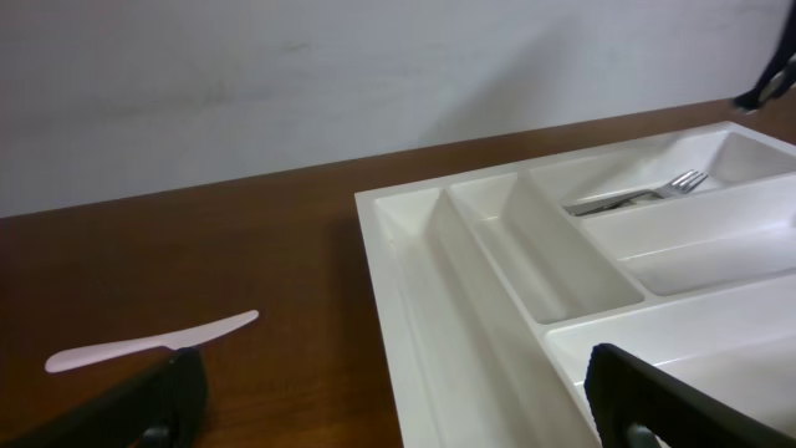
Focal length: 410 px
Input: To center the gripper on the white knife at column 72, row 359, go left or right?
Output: left
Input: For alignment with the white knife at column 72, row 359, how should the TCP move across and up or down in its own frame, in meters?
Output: 0.276 m to the left; 0.178 m down
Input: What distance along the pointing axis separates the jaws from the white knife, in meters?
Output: 0.181 m
